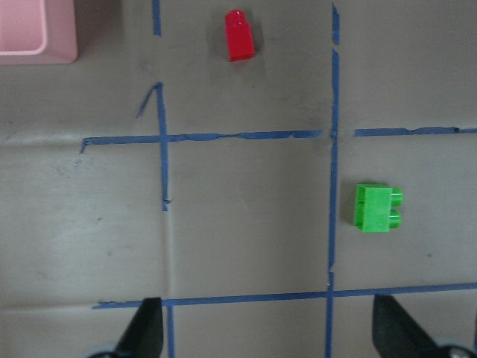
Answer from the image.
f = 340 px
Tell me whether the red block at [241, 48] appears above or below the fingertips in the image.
above
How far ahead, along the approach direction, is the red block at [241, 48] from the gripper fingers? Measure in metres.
0.293
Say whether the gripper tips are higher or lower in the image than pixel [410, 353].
higher
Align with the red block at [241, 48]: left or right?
left
